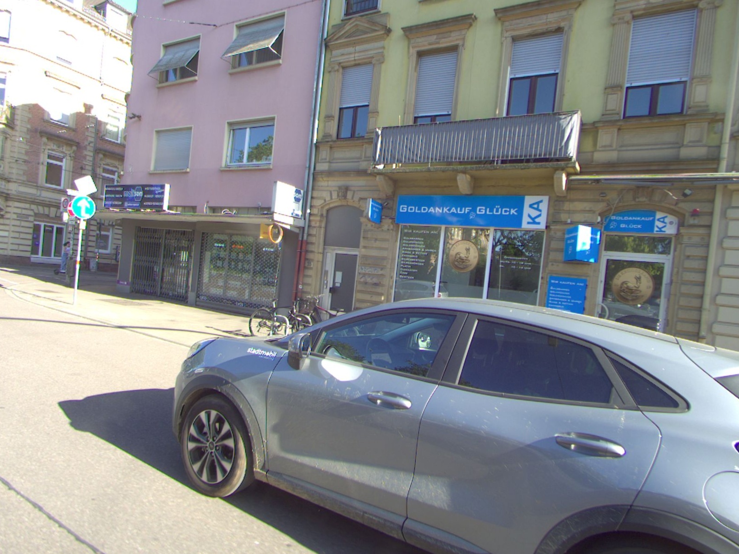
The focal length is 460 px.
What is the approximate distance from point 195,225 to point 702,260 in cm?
1437

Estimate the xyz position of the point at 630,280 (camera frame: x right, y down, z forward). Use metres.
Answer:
(5.55, 0.08, 9.78)

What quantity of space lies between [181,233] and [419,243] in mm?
8786

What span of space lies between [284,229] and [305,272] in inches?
58.6

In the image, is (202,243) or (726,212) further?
(202,243)

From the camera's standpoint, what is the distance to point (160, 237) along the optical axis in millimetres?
17107

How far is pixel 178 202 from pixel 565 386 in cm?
1592

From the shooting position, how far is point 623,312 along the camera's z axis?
9.83m

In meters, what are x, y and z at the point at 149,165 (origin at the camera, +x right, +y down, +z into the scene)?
(-8.41, -4.09, 17.37)

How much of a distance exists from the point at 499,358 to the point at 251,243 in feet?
42.4

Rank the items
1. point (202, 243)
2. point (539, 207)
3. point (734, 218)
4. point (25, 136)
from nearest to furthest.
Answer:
point (734, 218)
point (539, 207)
point (202, 243)
point (25, 136)

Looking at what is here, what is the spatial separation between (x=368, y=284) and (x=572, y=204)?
5268mm

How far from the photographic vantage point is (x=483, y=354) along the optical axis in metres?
2.34

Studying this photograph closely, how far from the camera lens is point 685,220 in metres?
8.95

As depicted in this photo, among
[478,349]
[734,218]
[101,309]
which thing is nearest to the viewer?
[478,349]

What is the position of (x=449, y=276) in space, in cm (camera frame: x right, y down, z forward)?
(234, 0, 1335)

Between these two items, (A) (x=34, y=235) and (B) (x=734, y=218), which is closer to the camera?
(B) (x=734, y=218)

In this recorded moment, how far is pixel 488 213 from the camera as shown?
10719 mm

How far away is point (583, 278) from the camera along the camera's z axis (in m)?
9.65

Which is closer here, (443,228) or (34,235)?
(443,228)

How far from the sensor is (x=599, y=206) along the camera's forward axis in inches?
377

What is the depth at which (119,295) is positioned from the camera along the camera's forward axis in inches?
662

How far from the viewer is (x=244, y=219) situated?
43.3ft
